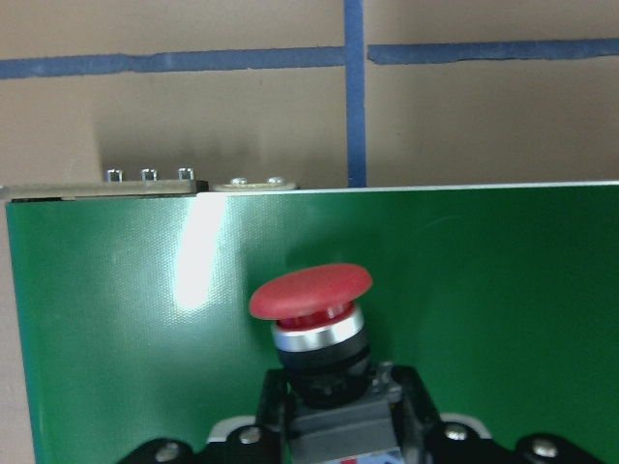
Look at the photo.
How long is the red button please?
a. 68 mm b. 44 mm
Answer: b.
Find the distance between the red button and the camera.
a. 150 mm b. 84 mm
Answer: a.
